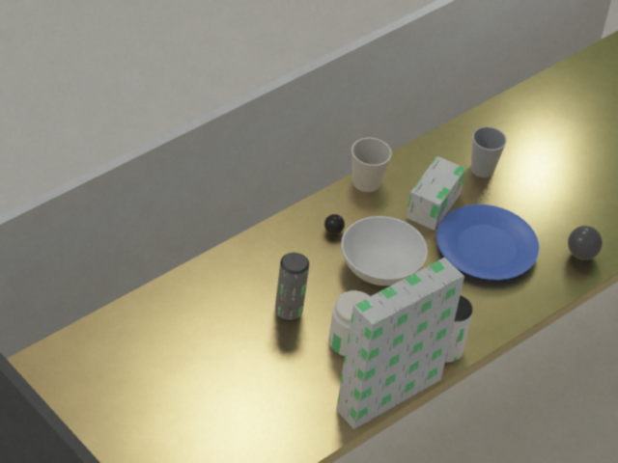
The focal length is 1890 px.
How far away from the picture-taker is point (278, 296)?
343.0 centimetres

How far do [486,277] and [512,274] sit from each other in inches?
2.07

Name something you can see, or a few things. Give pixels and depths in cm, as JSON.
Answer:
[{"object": "ball", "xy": [334, 224], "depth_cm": 359.5}, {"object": "cup", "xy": [369, 163], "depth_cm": 373.2}]

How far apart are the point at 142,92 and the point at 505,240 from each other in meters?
1.504

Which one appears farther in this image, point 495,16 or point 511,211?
point 495,16

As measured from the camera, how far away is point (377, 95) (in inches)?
158.29

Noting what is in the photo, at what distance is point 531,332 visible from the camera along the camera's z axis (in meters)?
3.516

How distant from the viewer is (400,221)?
11.764 ft

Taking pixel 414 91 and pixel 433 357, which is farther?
pixel 414 91

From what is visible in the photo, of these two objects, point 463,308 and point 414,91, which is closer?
point 463,308

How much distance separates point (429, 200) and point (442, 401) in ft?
2.543

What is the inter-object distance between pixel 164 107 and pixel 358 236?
1365 mm

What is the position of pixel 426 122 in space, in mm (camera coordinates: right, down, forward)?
(263, -246, 4231)

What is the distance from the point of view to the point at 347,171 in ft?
13.552

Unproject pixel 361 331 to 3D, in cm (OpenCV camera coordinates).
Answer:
(8.8, 16.6, 313.8)

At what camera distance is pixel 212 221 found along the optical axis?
3.892m

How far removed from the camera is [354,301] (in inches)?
132.72

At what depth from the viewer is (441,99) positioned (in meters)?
4.216
